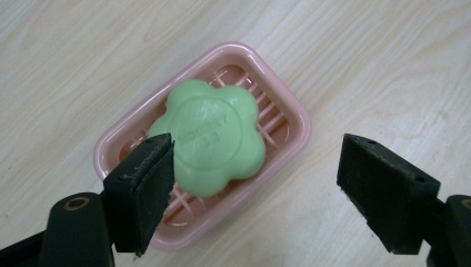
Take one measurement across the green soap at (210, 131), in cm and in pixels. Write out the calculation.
Real size: about 6.1 cm
Opposite edges: (180, 82), (239, 178)
Size in the image = sqrt((239 - 180)^2 + (178 - 82)^2) = 113 px
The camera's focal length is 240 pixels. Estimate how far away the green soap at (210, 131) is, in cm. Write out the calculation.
Depth = focal length * real size / size in the image = 240 * 6.1 / 113 = 13.0 cm
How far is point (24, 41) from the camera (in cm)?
18.9
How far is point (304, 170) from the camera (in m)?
0.17
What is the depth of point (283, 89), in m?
0.15
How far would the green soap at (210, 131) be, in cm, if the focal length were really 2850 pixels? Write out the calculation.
Depth = focal length * real size / size in the image = 2850 * 6.1 / 113 = 153.8 cm
